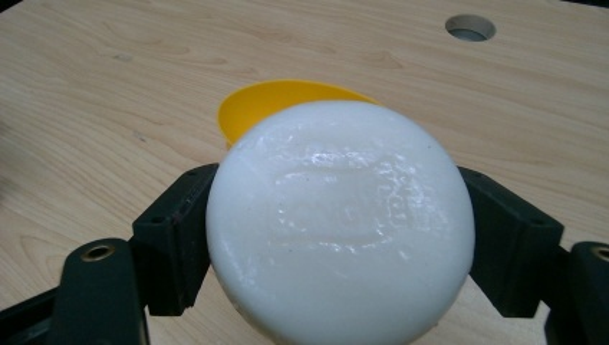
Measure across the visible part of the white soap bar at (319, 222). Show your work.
Physical span ≈ 6.3 cm
Endpoints: (207, 222), (473, 222)
Apparent span = 473 − 207 = 266 px
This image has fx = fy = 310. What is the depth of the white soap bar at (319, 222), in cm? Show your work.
Depth = focal length × physical span ÷ apparent span = 310 × 6.3 ÷ 266 = 7.3 cm
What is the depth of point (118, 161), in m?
0.256
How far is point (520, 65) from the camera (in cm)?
29.1
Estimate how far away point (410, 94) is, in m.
0.278
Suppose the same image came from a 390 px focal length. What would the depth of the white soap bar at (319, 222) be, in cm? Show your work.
Depth = focal length × physical span ÷ apparent span = 390 × 6.3 ÷ 266 = 9.2 cm
